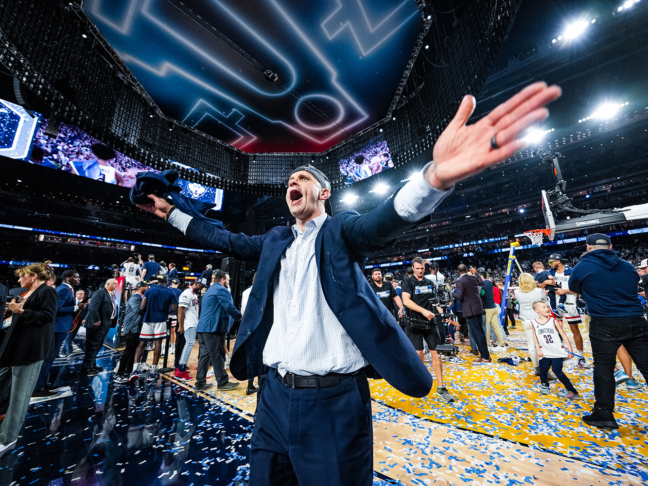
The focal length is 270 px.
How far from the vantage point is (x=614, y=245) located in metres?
21.0

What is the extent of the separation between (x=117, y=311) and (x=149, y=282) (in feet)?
5.34

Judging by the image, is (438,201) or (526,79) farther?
(526,79)

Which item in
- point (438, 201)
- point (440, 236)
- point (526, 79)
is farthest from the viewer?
point (440, 236)

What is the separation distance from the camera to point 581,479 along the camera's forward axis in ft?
6.64

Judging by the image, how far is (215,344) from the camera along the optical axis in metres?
4.41

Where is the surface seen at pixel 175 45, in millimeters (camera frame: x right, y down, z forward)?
(-3248, -4334, 5867)

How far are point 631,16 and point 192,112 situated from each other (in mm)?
12605

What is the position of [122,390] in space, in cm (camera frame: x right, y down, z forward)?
(-329, 242, 437)

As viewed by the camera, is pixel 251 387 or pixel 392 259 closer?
pixel 251 387

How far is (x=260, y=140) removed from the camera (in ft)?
29.3

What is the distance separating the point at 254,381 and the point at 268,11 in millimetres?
7107

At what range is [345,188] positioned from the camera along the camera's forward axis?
9278 millimetres

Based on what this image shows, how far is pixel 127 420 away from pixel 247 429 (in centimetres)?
159

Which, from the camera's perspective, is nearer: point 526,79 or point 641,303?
point 641,303

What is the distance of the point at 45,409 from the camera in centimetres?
371

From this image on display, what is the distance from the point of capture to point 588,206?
20217 mm

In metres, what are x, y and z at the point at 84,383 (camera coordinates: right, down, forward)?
(-4.24, 2.50, 4.75)

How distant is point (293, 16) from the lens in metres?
5.30

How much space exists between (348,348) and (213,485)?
208 cm

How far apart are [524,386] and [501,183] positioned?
82.5 feet

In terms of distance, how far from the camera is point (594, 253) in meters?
3.04

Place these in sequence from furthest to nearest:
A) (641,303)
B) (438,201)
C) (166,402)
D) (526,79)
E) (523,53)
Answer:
1. (526,79)
2. (523,53)
3. (166,402)
4. (641,303)
5. (438,201)
